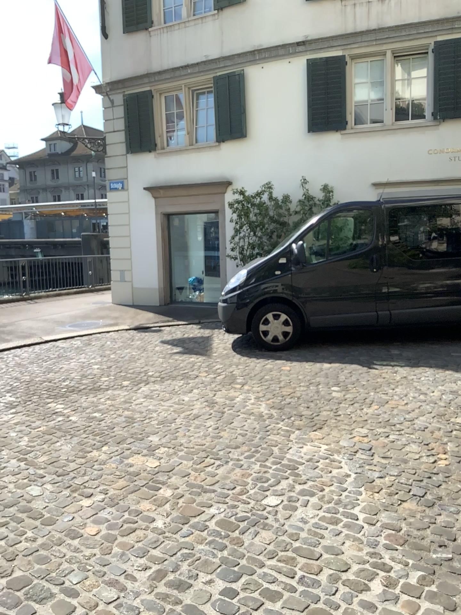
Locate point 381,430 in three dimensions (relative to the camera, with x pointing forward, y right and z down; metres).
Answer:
(3.85, 1.13, 0.93)

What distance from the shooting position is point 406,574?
7.25 ft

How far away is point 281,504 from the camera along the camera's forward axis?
2832 millimetres

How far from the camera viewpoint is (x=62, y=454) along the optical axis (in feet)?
12.1

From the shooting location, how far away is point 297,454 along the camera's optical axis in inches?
137

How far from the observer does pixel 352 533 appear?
2.53 meters

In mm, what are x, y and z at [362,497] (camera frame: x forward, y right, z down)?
(2871, 732, 1070)

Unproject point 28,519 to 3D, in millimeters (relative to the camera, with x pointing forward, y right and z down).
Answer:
(2834, -1118, 1175)

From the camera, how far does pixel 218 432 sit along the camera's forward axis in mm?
3947

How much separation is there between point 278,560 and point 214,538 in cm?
36

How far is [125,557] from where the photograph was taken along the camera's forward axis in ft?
7.94

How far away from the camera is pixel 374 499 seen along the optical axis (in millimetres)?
2838

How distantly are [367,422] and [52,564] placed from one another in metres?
2.50

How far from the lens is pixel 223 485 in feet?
10.1

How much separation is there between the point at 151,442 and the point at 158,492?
2.66 ft
